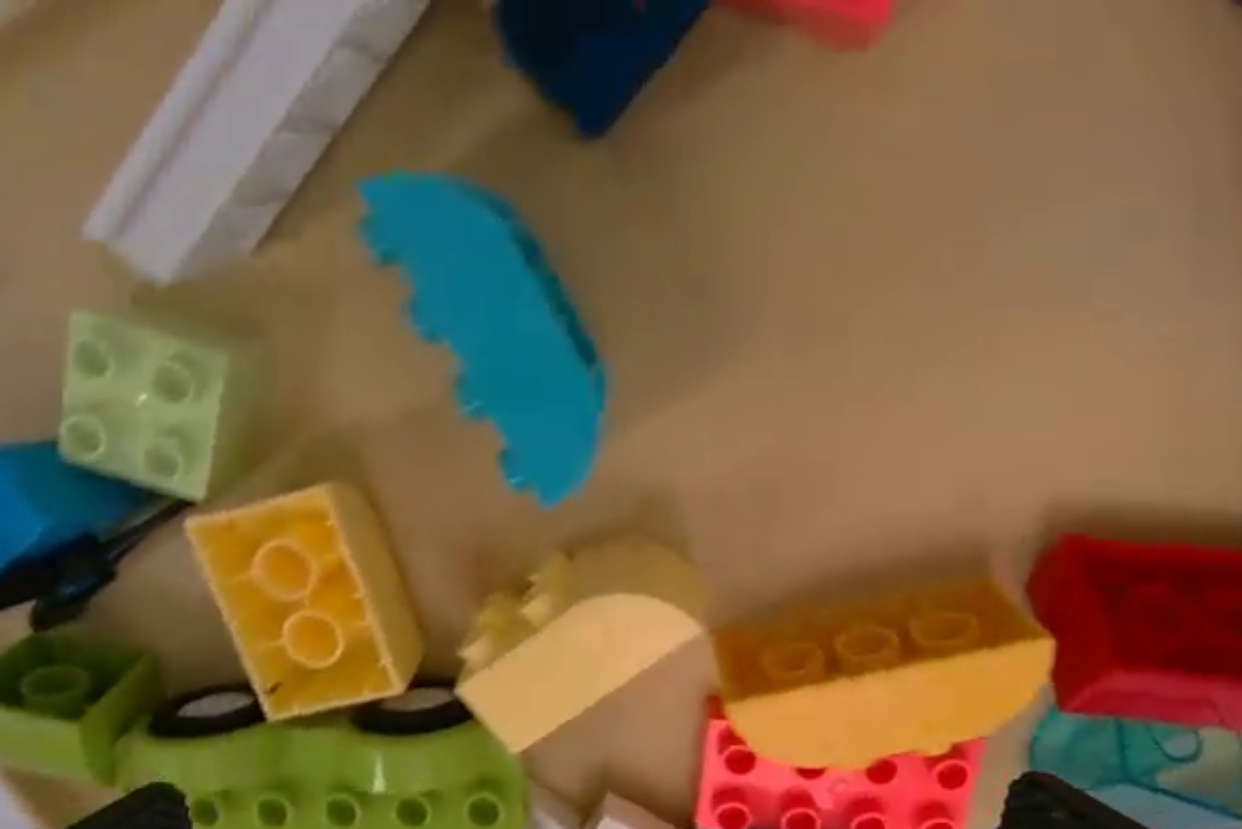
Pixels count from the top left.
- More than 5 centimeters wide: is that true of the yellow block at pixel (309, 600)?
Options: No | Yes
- No
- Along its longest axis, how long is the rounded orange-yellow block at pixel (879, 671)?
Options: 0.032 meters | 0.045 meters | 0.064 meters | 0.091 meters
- 0.064 meters
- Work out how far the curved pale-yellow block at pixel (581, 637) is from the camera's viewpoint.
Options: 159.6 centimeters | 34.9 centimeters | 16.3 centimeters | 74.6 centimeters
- 16.3 centimeters
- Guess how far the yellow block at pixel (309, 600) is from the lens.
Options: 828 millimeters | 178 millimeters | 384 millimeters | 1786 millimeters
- 178 millimeters
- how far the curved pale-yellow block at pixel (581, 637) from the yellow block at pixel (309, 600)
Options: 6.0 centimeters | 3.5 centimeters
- 6.0 centimeters
